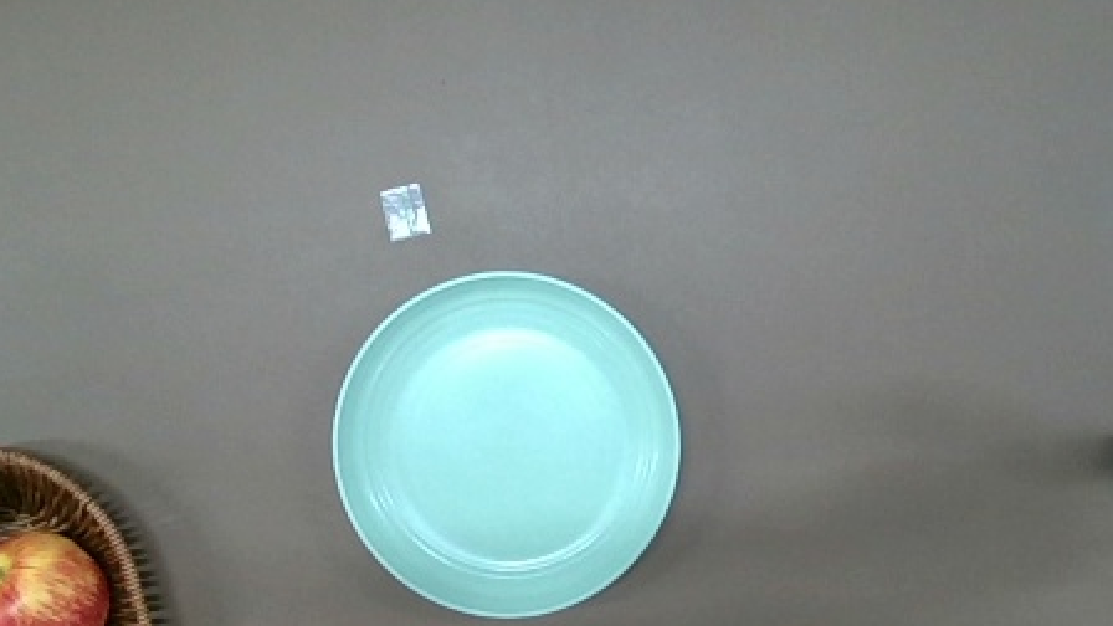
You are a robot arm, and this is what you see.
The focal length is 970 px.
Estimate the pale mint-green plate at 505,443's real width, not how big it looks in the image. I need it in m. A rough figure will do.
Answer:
0.20 meters
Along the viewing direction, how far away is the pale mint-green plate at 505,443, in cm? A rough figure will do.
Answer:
57 centimeters
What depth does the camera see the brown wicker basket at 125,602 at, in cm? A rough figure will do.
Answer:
57 centimeters
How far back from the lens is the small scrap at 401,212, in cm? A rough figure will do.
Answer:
56 centimeters
